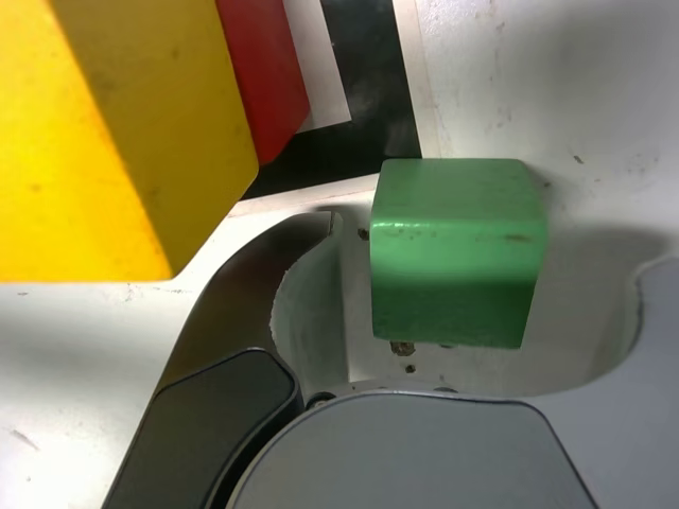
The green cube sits 0.095 m from the camera.
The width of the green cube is 0.040 m.
